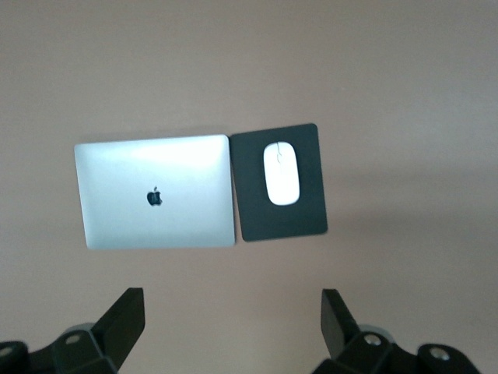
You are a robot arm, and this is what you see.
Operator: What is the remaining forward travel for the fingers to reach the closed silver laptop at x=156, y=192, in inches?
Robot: Still 16.3 inches.
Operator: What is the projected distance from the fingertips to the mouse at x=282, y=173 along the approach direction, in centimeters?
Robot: 39.4 centimeters from the fingertips.
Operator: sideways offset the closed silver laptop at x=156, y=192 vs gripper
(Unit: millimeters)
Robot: 173 millimeters to the left to line up with the closed silver laptop at x=156, y=192.
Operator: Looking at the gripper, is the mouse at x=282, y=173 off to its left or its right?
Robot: Easy: right.
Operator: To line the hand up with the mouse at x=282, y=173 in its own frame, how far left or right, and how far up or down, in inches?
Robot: To line the gripper up with the mouse at x=282, y=173 in its own frame, it should move 2.6 inches to the right and 2.3 inches up.
